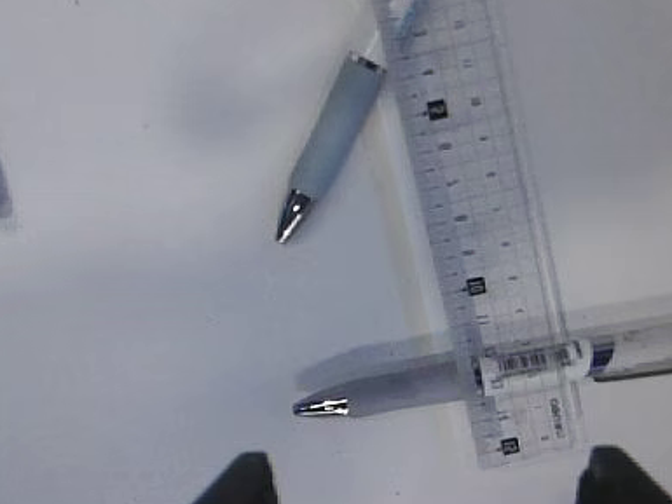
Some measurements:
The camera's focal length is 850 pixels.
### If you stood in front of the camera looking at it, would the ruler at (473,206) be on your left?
yes

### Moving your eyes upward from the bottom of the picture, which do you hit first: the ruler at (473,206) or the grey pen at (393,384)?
the grey pen

